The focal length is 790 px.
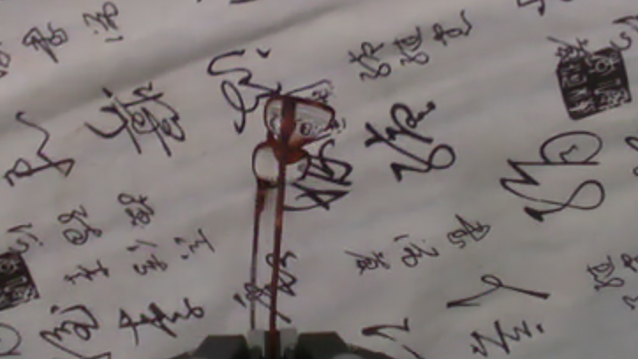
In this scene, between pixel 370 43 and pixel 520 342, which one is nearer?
pixel 370 43

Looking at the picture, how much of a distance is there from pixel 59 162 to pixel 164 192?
53mm

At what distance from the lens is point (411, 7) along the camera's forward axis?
1.204 feet

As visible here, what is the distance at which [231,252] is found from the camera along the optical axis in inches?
15.88

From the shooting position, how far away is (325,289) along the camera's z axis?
0.41 m

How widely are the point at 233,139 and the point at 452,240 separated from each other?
120 millimetres

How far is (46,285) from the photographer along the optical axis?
405mm

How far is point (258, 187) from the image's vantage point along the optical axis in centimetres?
39.2

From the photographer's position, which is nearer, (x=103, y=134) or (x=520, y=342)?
(x=103, y=134)

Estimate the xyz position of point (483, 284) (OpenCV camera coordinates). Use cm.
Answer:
(8.3, 5.3, 41.2)

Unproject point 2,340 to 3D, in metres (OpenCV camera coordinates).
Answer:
(-0.164, 0.083, 0.413)

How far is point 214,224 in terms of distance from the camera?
398 millimetres

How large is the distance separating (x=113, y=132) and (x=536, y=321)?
0.23 m

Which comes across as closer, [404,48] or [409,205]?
[404,48]

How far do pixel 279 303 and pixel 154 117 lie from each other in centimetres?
11.5

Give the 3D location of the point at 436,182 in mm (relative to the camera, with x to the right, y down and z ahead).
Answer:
(57, 1, 395)

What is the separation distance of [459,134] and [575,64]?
6.3cm

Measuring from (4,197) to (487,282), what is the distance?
0.24 m

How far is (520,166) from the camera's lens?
0.39 meters

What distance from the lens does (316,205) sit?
1.301ft

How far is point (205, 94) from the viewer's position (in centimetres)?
37.7
